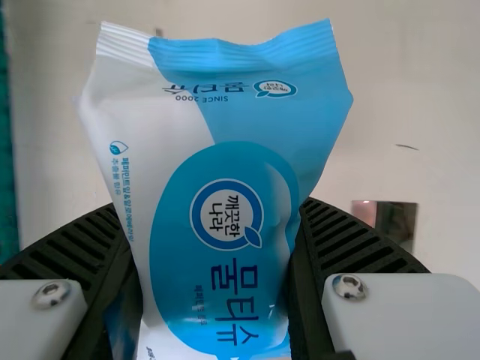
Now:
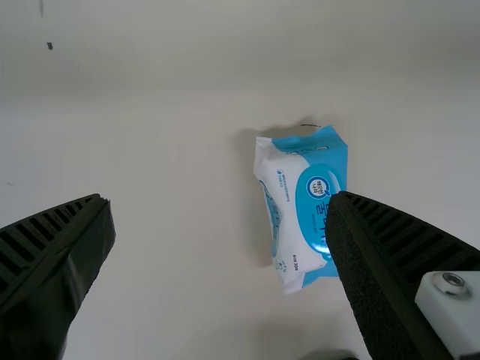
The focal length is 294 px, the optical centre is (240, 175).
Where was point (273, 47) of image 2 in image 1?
[382, 60]
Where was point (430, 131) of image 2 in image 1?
out of view
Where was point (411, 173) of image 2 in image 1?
out of view
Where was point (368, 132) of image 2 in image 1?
[467, 163]
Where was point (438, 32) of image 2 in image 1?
out of view
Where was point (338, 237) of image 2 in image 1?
on the gripper
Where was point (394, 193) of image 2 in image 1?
out of view
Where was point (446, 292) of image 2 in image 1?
on the gripper
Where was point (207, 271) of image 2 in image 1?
hidden
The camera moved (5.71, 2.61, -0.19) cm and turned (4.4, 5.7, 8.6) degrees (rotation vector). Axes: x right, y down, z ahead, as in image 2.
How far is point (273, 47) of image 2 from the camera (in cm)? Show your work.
Match in image 1: (382, 60)
Lens distortion: small
Corrected for the turn = (382, 60) rotated by (-4.4, -5.7, -8.6) degrees = (329, 73)
Disparity in x = 329 - 273 = 56 px
Pixels from centre = 329 - 240 = 89 px
Depth = (focal length · move right - pixels from centre · move ahead) / disparity = (294 · 5.71 - 89 · (-0.19)) / 56 = (1678.74 - (-16.91)) / 56 = 1695.65 / 56 = 30.3 cm
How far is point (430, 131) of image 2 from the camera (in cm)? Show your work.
Match in image 1: out of view, so can't triangulate
Depth by eye ≈ 33.6 cm
